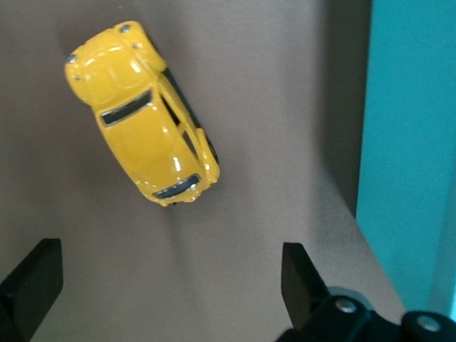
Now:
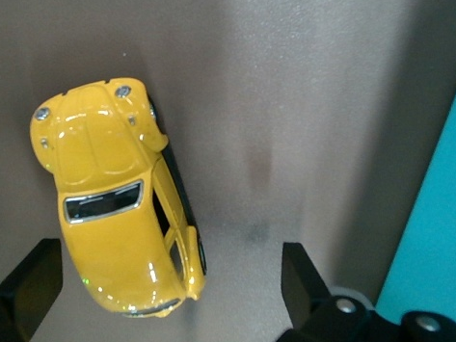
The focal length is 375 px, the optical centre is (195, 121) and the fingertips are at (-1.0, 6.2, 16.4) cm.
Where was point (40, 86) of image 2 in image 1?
[65, 45]
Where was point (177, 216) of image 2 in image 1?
[184, 114]
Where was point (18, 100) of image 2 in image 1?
[52, 59]
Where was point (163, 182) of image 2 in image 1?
[169, 92]
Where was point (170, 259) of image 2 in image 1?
[185, 144]
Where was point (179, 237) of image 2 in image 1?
[188, 128]
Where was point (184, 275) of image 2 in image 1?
[199, 158]
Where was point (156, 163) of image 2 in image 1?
[160, 78]
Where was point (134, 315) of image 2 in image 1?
[167, 198]
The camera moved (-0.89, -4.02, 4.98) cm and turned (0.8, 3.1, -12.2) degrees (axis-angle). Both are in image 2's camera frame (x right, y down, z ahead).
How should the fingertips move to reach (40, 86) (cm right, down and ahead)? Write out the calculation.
Match in image 1: (65, 45)
Lens distortion: small
Corrected for the turn = (65, 45) rotated by (-0.8, -3.1, 12.2) degrees = (61, 21)
Parallax in y = 21 − 86 = -65 px
Pixels from centre = 21 − 121 = -100 px
Depth = (focal length × move down − pixels from centre × move ahead) ÷ parallax = (375 × (-4.02) − (-100) × 4.98) ÷ (-65) = (-1507.5 − (-498)) ÷ (-65) = -1009.5 ÷ (-65) = 15.5 cm
Right of the camera = (x − centre x) × depth ÷ focal length = (40 − 195) × 15.5 ÷ 375 = -6.4 cm
Down from the camera = (y − centre y) × depth ÷ focal length = (86 − 121) × 15.5 ÷ 375 = -1.4 cm
Offset = (right, down, depth) − fingertips = (-6.4, -1.4, 15.5) − (-1.0, 6.2, 16.4) = (-5.4, -7.6, -0.9) cm
If I closed now, would that point be between the fingertips? no
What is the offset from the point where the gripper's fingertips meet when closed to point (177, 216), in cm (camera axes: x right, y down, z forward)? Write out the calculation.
Match in image 1: (184, 114)
Lens distortion: small
Corrected for the turn = (184, 114) rotated by (-0.8, -3.1, 12.2) degrees = (165, 115)
Parallax in y = 115 − 216 = -101 px
Pixels from centre = 115 − 121 = -6 px
Depth = (focal length × move down − pixels from centre × move ahead) ÷ parallax = (375 × (-4.02) − (-6) × 4.98) ÷ (-101) = (-1507.5 − (-29.88)) ÷ (-101) = -1477.62 ÷ (-101) = 14.6 cm
Right of the camera = (x − centre x) × depth ÷ focal length = (177 − 195) × 14.6 ÷ 375 = -0.7 cm
Down from the camera = (y − centre y) × depth ÷ focal length = (216 − 121) × 14.6 ÷ 375 = 3.7 cm
Offset = (right, down, depth) − fingertips = (-0.7, 3.7, 14.6) − (-1.0, 6.2, 16.4) = (0.3, -2.5, -1.8) cm
If I closed now, would that point be between the fingertips? no
